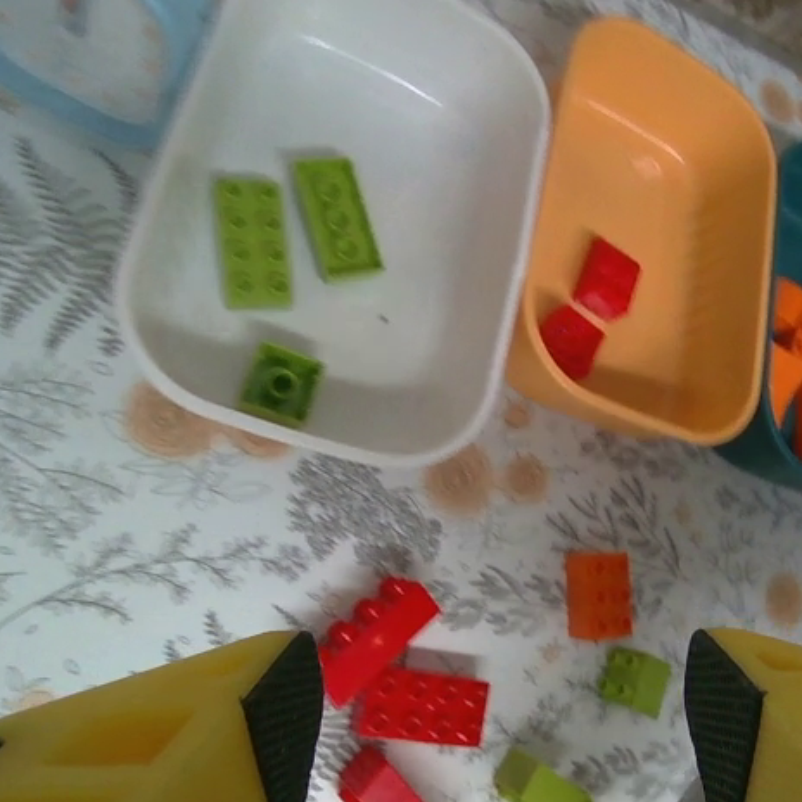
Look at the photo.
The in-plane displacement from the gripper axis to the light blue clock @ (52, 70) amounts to 19.1 cm to the left and 8.1 cm up.
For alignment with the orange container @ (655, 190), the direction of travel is right.
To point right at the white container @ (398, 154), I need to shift 5.5 cm to the left and 3.9 cm up.
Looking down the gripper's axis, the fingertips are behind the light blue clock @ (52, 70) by 25.4 cm.
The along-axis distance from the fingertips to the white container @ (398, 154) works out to 33.8 cm.
